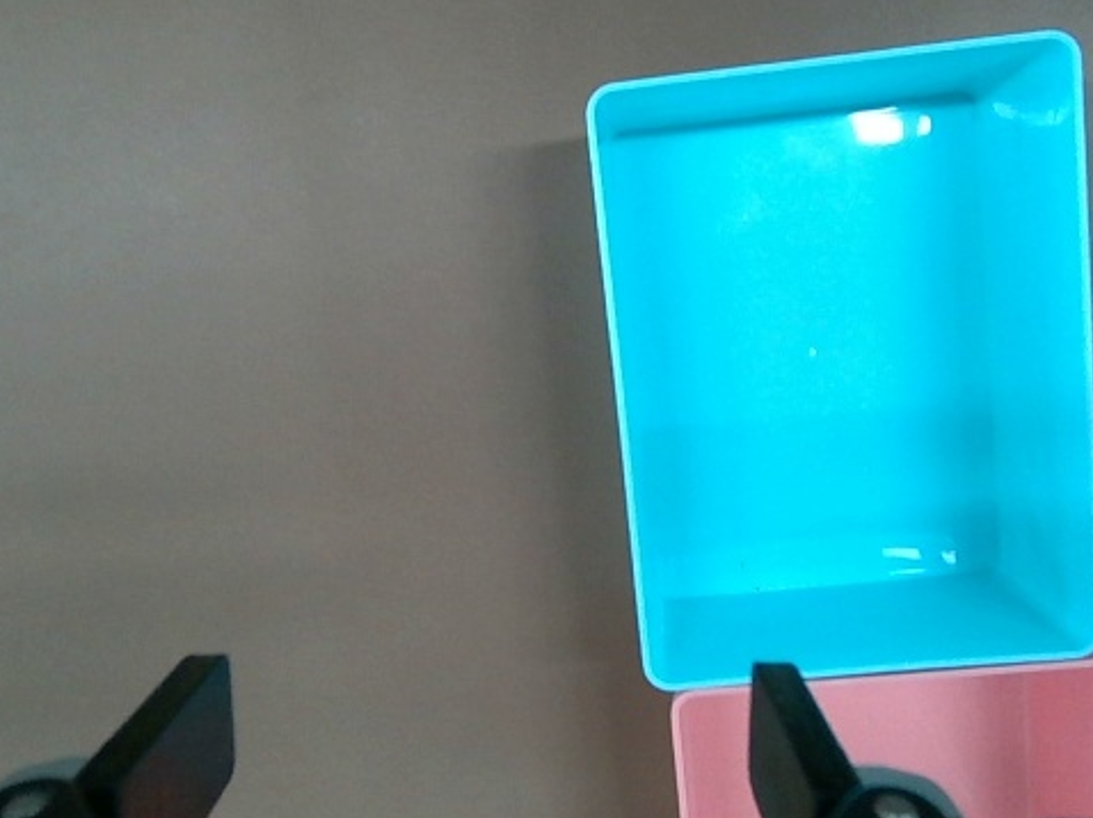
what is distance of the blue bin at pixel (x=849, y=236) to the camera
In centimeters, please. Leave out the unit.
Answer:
54.2
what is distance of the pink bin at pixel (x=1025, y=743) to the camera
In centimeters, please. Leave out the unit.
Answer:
56.7
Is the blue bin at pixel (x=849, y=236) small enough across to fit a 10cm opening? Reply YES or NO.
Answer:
NO.
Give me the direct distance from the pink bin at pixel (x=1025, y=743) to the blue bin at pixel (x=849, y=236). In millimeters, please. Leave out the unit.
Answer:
348
